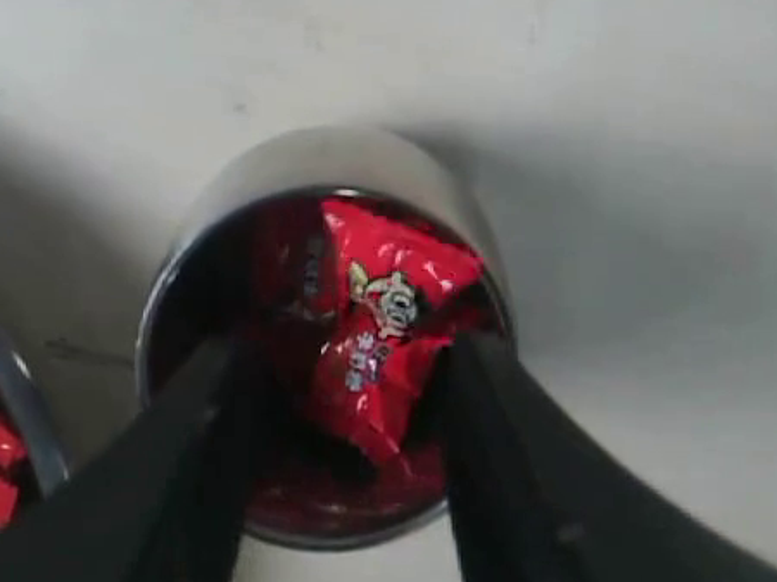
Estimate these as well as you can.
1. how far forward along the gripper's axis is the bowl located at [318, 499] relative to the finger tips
2.8 cm from the fingertips.
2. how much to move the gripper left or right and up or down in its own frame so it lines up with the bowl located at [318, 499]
It's 0.6 cm left and 4.4 cm down in the gripper's frame.
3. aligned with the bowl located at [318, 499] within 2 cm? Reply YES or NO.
NO
